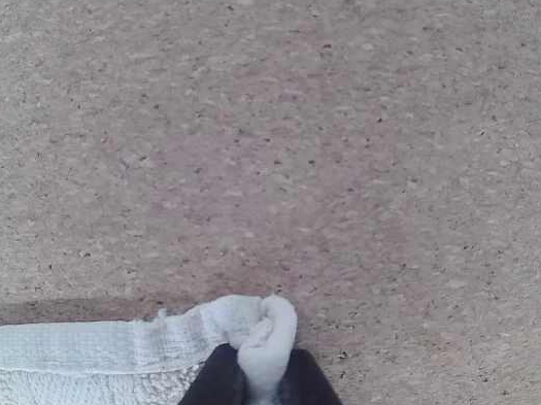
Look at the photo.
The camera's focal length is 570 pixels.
Compared with the spot at pixel (224, 393), is the spot at pixel (506, 195) farther from the camera? Return a boolean.
true
Guess how far the spot at pixel (245, 100) is from the lens. Roughly is fine. Use a full sentence.
The spot at pixel (245, 100) lies at roughly 10 centimeters from the camera.
Along the viewing direction, how far away is the spot at pixel (242, 134)? Roughly is fine. Use a full sentence.
The distance from the camera to the spot at pixel (242, 134) comes out to 10 centimeters.
The spot at pixel (343, 345) is how far from the camera? Roughly is fine. Use a full sentence.
From the look of it, the spot at pixel (343, 345) is 10 centimeters from the camera.
